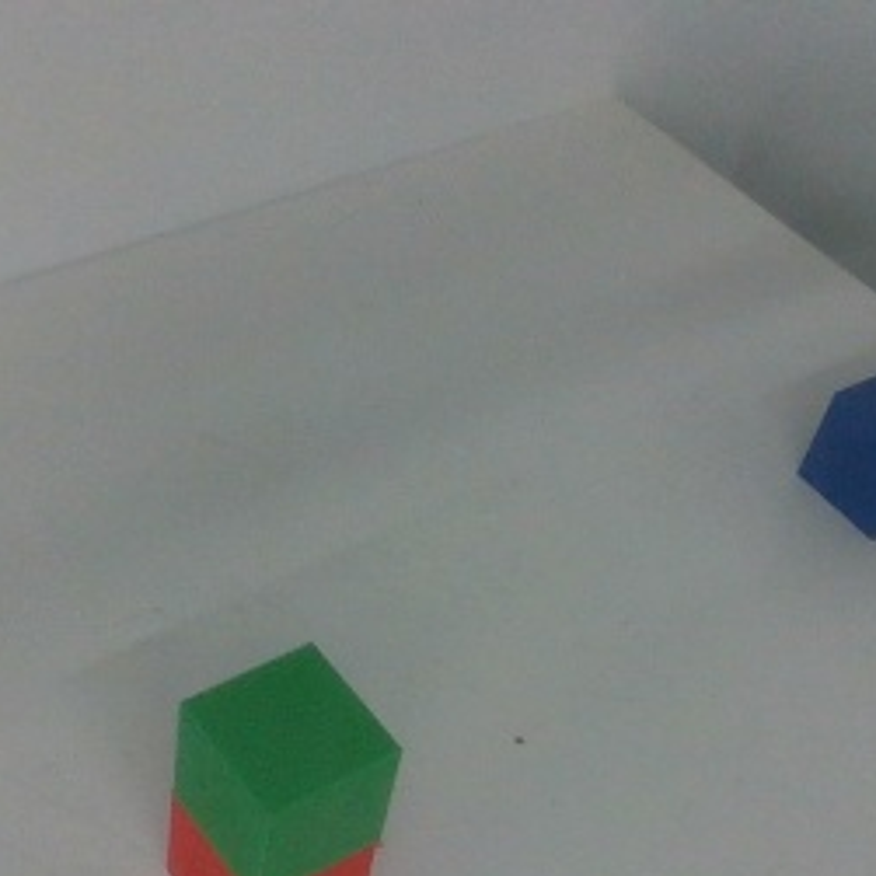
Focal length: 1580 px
[INFO] breadth of the green cube at pixel 291,755: 7 centimeters.
